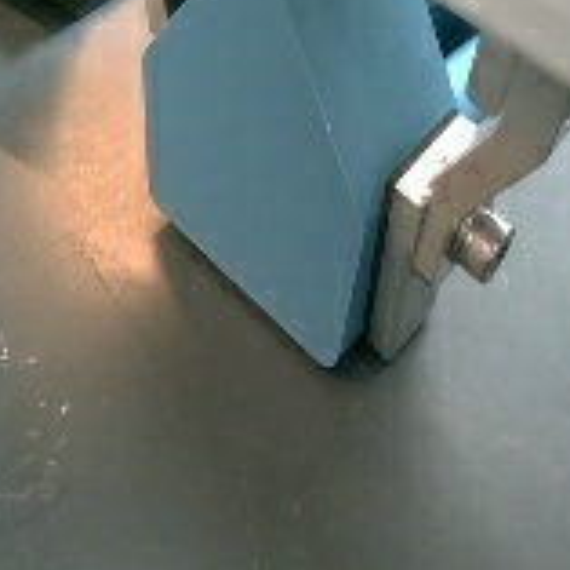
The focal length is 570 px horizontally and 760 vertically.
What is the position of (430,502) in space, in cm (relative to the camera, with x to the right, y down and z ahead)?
(3.0, 3.3, 11.5)

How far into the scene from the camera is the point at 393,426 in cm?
12.4

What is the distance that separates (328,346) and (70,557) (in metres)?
0.063

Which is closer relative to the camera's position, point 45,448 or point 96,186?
point 45,448

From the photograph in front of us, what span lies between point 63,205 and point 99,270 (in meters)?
0.023

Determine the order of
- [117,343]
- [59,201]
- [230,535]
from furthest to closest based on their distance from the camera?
1. [59,201]
2. [117,343]
3. [230,535]

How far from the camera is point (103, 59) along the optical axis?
19.5cm

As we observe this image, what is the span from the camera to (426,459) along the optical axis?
0.120 m

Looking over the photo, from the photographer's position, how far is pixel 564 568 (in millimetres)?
110

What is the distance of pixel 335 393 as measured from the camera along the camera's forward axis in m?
0.128

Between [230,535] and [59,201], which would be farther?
[59,201]

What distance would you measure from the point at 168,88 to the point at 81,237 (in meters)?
0.039

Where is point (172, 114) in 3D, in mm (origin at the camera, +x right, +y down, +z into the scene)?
(-27, -31, 138)

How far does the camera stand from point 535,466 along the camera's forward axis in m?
0.121

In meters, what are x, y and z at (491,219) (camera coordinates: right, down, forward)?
(0.040, -0.009, 0.112)

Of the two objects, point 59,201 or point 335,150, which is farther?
point 59,201

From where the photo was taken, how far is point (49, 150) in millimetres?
167

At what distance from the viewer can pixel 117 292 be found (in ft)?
0.459

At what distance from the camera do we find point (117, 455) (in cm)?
11.6

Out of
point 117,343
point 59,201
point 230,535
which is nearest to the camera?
point 230,535

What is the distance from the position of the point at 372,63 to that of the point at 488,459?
0.068 meters

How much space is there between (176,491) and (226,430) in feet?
0.049

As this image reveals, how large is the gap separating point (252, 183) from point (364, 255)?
0.029 m
